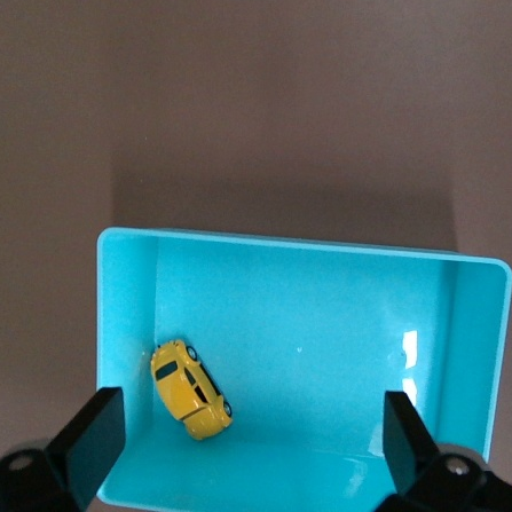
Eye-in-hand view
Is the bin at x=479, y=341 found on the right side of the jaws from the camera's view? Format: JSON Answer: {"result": true}
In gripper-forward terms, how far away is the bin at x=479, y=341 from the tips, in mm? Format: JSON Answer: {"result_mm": 203}
